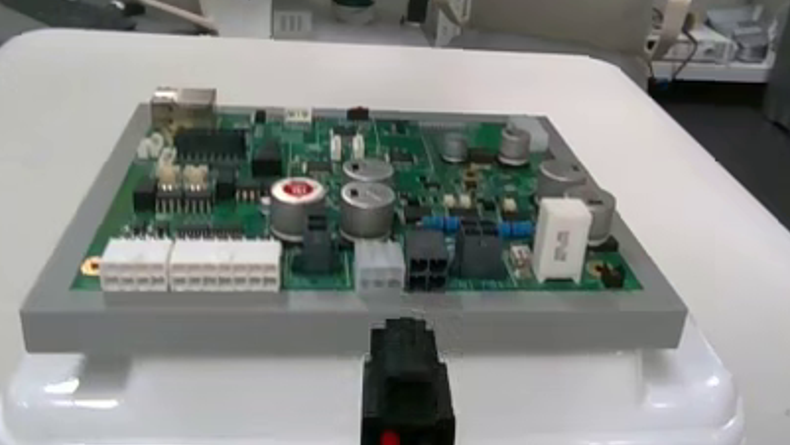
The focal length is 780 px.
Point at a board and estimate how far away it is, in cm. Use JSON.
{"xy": [351, 209], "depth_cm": 25.3}
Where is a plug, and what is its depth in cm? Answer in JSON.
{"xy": [410, 400], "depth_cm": 11.9}
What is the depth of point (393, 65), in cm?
92.6
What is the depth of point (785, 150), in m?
2.82
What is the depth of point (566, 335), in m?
0.24
